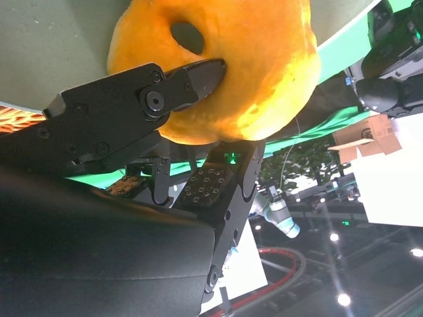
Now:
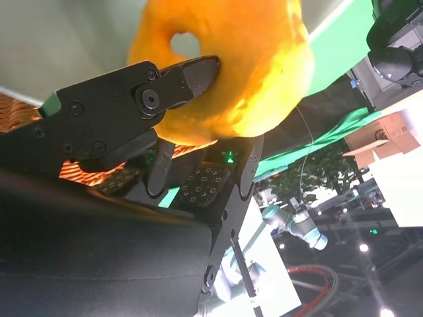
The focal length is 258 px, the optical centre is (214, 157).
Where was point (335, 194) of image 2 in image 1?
[315, 184]
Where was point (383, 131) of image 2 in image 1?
[369, 130]
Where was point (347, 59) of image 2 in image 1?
[344, 59]
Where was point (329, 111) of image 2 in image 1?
[320, 105]
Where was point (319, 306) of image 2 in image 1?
[285, 285]
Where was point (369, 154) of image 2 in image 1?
[353, 151]
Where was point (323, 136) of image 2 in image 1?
[310, 130]
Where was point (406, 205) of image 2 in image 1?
[379, 203]
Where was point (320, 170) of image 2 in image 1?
[304, 160]
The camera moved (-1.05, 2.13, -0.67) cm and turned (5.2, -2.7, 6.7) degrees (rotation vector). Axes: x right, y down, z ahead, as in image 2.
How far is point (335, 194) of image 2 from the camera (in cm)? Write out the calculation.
Match in image 1: (315, 184)
Lens distortion: small
Without the rotation = (315, 184) rotated by (-5.2, 2.7, -6.7) degrees = (335, 196)
Shift in y = 196 - 194 = 2 px, too small to triangulate
Depth ≈ 439.7 cm
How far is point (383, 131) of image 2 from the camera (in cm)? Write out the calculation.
Match in image 1: (369, 130)
Lens distortion: small
Without the rotation = (369, 130) rotated by (-5.2, 2.7, -6.7) degrees = (382, 134)
Shift in y = 134 - 131 = 3 px, too small to triangulate
Depth ≈ 201.5 cm
